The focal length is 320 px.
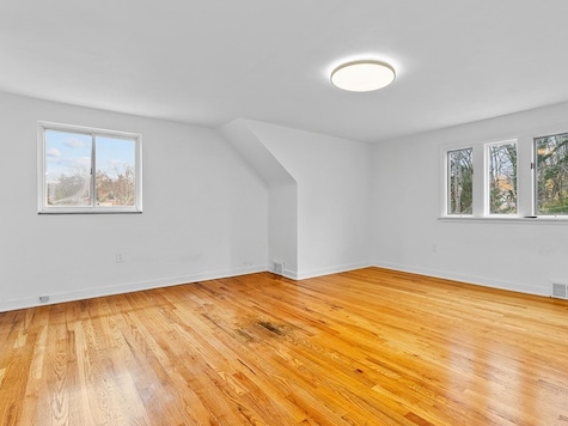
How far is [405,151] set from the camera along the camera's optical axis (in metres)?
5.40

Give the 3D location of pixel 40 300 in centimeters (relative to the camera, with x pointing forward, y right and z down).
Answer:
(403, -271, 99)

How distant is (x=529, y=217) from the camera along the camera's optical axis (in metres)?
3.79

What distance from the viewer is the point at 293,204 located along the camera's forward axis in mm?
5158

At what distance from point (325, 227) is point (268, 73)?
2961 millimetres

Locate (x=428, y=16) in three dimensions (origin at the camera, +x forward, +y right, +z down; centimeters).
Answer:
(201, 96, -129)

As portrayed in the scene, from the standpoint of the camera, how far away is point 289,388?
2.00 metres

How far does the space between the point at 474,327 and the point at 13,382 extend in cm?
348

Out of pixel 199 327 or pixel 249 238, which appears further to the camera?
pixel 249 238

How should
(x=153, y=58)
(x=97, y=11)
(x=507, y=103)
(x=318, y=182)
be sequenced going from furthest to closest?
(x=318, y=182)
(x=507, y=103)
(x=153, y=58)
(x=97, y=11)

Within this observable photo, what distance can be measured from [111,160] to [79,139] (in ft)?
1.36

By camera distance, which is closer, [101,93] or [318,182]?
[101,93]

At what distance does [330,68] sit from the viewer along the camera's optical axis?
2862 mm

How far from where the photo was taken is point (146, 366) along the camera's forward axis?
240cm

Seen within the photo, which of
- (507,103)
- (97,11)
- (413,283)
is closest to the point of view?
(97,11)

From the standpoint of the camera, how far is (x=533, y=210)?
3.80 m

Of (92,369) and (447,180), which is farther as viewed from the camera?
(447,180)

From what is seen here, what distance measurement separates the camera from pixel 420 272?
16.8 feet

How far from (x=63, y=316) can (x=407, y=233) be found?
15.6 feet

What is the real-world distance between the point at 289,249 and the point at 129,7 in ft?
12.3

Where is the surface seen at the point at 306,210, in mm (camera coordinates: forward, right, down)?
(5194, 399, -50)

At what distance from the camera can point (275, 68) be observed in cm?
295

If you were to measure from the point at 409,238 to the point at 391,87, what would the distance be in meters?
2.91
